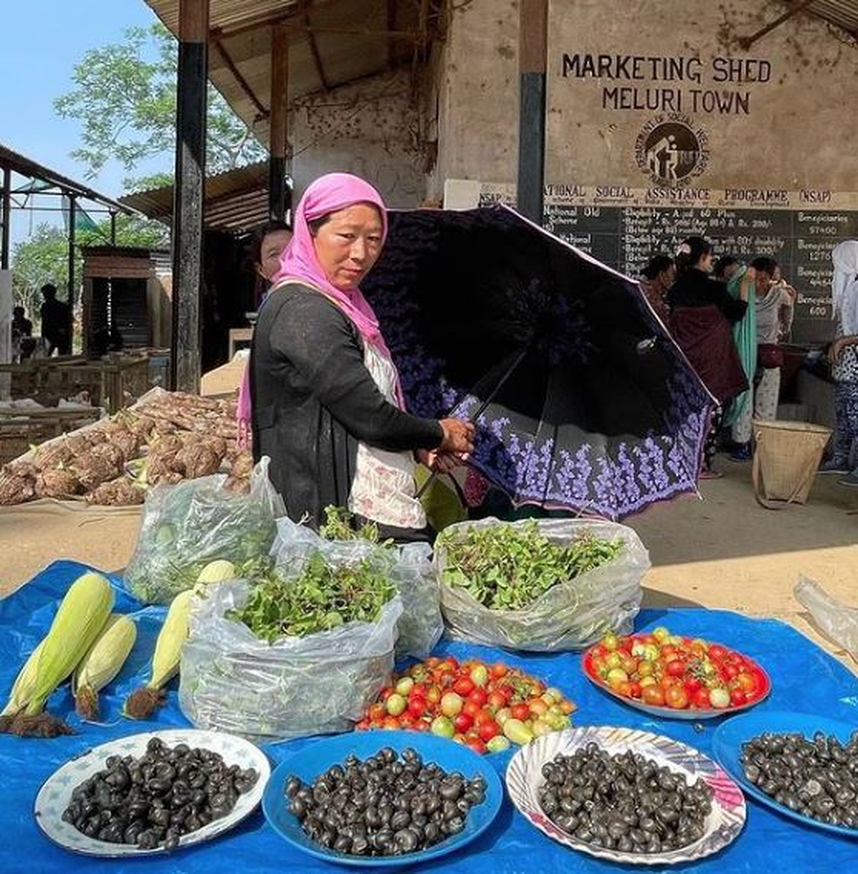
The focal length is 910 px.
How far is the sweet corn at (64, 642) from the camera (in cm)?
224.4
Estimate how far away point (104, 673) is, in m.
2.25
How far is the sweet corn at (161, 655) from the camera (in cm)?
222.9
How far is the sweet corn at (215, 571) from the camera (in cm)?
249.0
